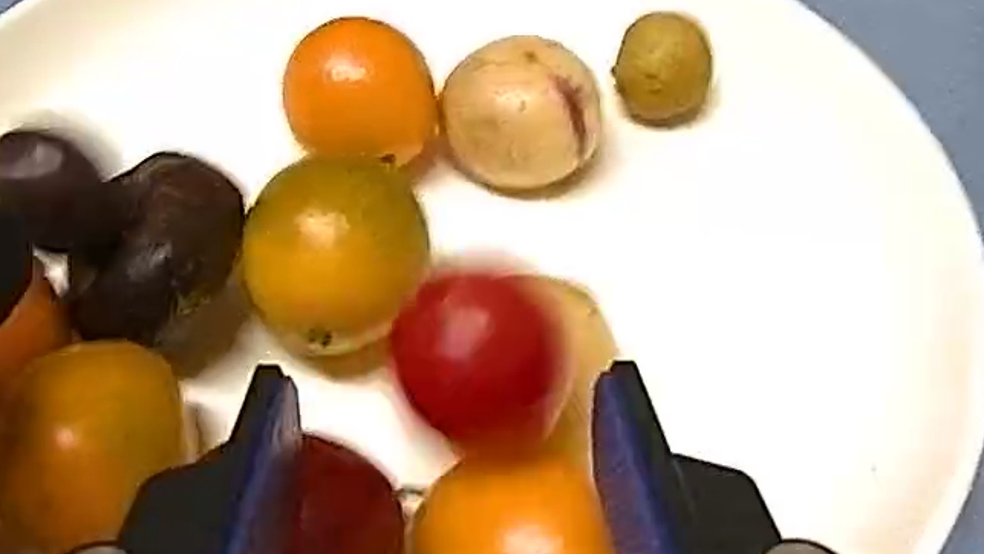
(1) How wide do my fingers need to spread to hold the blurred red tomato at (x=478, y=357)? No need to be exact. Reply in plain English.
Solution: Something like 3 cm.
